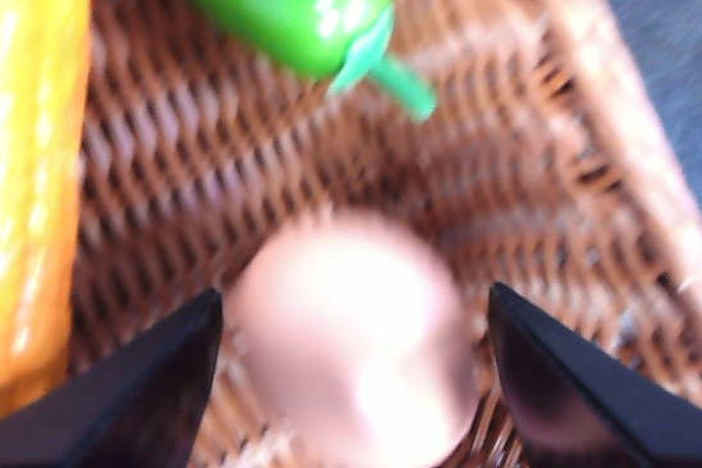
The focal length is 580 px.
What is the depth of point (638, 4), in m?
0.191
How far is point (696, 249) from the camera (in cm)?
11.5
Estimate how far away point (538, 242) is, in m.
0.133
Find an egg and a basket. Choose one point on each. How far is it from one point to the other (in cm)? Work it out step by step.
Egg: at (345, 314), depth ≈ 9.7 cm
Basket: at (542, 180), depth ≈ 12.5 cm
Difference in the image plane ≈ 4.7 cm
Depth difference = 12.5 − 9.7 = 2.8 cm
Straight-line distance = √(difference in the image plane² + depth difference²) = √(4.7² + 2.8²) = 5.5 cm
